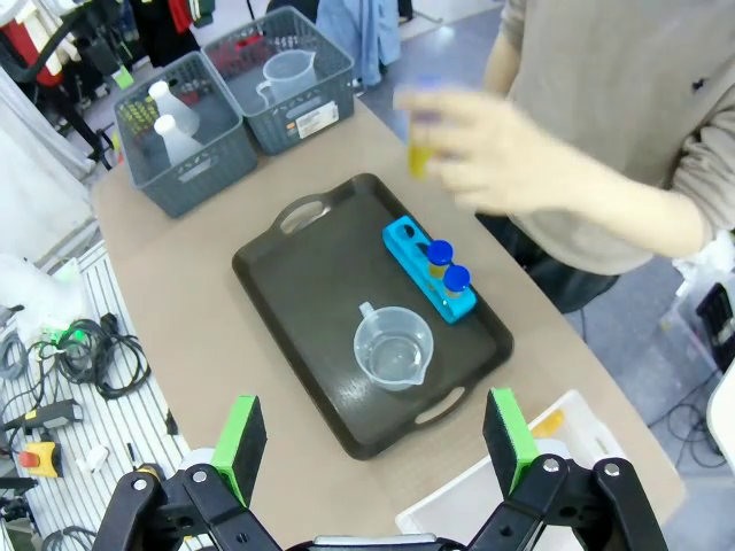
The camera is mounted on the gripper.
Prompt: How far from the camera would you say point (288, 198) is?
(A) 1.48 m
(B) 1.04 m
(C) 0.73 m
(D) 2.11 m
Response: C

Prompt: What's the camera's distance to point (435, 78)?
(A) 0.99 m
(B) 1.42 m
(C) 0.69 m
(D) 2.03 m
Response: D

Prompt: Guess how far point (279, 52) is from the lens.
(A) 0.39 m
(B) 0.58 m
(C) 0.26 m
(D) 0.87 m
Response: D

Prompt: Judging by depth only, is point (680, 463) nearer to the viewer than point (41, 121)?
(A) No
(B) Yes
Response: B

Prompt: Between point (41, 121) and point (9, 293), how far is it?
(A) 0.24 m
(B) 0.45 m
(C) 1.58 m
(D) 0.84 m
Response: C

